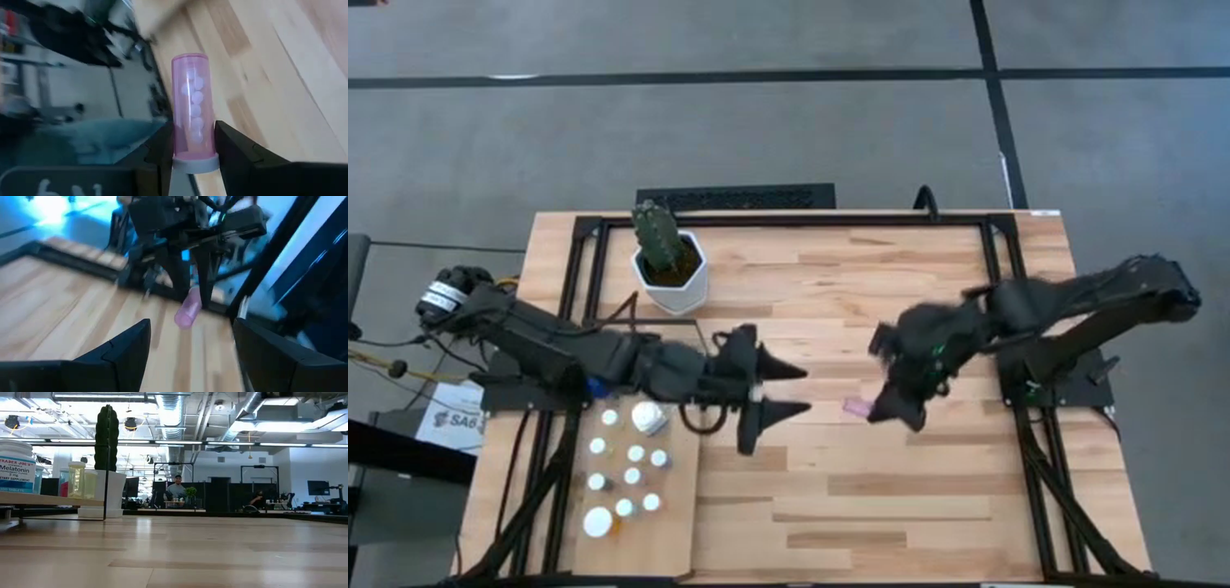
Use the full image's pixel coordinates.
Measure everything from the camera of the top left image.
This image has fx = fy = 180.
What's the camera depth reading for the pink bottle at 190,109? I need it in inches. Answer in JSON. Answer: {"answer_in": 3.7}
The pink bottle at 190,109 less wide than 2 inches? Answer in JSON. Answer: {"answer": true}
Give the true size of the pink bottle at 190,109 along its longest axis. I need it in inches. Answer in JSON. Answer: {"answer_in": 2.6}
